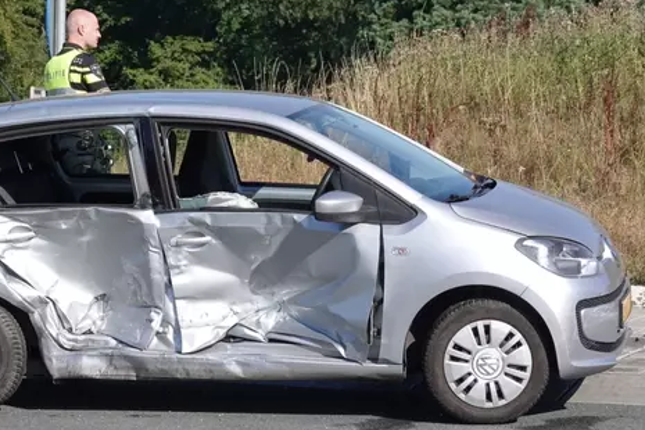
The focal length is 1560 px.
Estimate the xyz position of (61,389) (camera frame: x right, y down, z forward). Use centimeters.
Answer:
(-152, 101, 903)

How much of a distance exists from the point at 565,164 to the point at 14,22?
35.7 m

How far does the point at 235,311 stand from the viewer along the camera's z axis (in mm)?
7958

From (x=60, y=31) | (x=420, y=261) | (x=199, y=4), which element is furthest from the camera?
(x=199, y=4)

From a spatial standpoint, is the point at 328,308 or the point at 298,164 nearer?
the point at 328,308

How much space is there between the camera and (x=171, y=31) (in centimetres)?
6210

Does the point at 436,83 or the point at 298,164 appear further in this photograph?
the point at 436,83

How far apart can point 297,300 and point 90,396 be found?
5.29 ft

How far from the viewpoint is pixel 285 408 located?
8405 mm

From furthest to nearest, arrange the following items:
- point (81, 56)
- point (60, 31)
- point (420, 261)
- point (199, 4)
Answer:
point (199, 4) → point (60, 31) → point (81, 56) → point (420, 261)

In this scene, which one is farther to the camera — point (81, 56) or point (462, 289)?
point (81, 56)

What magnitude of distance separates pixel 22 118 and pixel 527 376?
2963mm

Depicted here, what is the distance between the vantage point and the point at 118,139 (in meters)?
8.28

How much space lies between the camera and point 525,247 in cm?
768

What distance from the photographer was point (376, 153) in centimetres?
831

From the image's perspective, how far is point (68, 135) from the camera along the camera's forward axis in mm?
8564

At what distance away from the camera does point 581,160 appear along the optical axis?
13938 millimetres

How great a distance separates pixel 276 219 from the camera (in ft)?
25.9

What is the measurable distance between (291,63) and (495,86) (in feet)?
161

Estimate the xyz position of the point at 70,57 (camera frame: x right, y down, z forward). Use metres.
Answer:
(-1.86, -1.16, 11.43)

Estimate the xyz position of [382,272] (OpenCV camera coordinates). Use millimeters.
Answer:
(295, 285, 7743)

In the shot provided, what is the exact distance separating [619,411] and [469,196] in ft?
4.46

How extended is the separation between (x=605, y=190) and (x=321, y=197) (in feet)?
20.2
